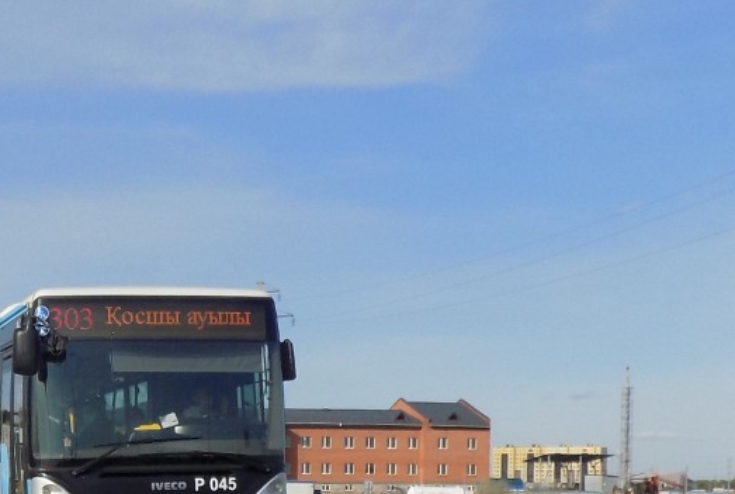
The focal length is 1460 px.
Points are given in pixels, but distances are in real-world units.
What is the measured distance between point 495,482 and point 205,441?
180 ft

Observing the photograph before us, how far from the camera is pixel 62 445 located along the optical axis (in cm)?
1621

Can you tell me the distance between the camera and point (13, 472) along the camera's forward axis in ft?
56.2

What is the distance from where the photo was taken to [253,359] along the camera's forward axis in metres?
17.0

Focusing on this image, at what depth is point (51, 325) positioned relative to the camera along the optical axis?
16617 millimetres

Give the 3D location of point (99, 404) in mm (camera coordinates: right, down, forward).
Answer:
(-3051, 1791, 16449)

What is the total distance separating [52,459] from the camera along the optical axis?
16154mm

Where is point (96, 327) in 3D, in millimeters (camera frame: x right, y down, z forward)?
(-3127, 927, 16726)

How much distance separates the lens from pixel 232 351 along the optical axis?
1695 cm

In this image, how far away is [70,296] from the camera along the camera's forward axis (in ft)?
55.7

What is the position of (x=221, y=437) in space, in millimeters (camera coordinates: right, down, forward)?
(-1672, 2171, 16569)

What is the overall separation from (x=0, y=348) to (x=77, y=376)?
2.74 metres

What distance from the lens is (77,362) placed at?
651 inches

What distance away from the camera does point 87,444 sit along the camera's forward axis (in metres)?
16.2

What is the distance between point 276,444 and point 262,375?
0.86 meters
